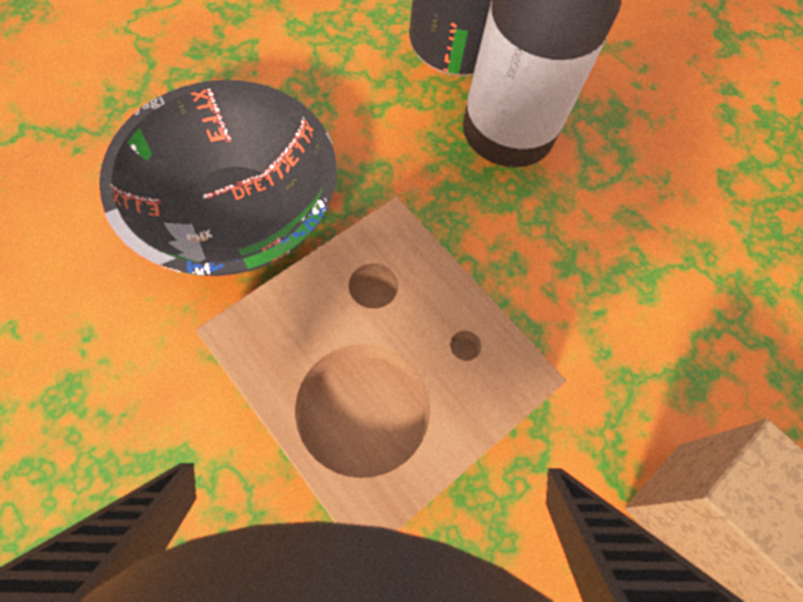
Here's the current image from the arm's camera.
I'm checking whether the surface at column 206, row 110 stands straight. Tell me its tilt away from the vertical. About 31 degrees
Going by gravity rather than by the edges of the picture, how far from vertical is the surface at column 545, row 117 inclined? About 0 degrees
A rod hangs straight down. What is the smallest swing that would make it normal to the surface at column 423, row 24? About 90 degrees
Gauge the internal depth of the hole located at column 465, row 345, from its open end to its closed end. About 0.9 cm
